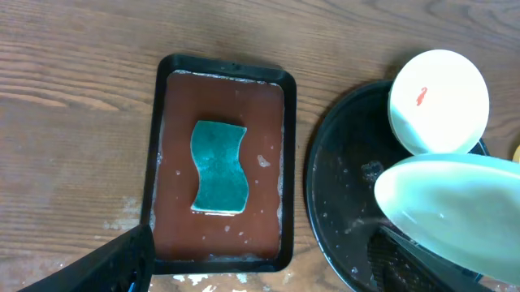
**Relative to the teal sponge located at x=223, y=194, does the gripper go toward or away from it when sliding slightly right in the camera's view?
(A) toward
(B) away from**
B

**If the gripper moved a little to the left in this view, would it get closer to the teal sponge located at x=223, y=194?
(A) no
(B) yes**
B

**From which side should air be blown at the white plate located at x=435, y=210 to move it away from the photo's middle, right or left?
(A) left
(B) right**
A

